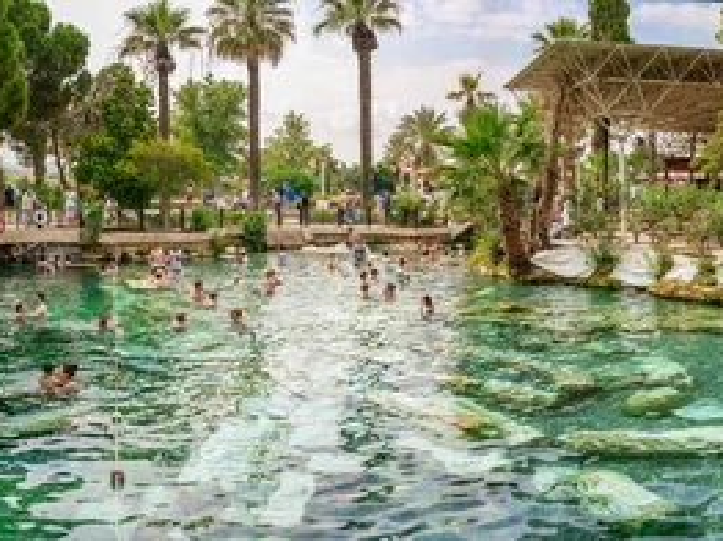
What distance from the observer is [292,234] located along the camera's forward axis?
39.6 m

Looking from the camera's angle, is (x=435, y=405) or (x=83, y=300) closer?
(x=435, y=405)

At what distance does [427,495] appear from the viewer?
9.60 meters

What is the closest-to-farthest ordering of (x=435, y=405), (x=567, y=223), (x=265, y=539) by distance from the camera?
(x=265, y=539) → (x=435, y=405) → (x=567, y=223)

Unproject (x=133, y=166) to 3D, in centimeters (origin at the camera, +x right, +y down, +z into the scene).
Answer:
(-718, -335, 3858)

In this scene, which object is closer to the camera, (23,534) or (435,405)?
(23,534)

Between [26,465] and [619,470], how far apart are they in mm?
5419

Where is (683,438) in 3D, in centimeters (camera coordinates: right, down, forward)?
(308, 162, 1081)

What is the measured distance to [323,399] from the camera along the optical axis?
13.8 meters

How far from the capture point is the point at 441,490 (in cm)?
973

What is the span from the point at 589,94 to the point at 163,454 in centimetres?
2229

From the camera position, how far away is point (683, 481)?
959cm

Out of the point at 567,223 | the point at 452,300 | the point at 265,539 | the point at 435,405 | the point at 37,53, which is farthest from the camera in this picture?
the point at 37,53

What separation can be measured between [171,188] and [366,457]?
29.6 metres

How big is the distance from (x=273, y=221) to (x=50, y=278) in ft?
53.6

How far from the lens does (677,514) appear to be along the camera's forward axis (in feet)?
28.5

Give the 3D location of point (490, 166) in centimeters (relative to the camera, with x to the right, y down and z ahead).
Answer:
(287, -233, 2560)

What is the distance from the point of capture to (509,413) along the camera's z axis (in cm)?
1257

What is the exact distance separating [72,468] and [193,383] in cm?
423

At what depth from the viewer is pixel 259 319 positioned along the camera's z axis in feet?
69.7

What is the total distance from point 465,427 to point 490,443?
669 mm

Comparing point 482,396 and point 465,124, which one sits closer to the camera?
point 482,396

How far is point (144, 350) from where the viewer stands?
18041 millimetres
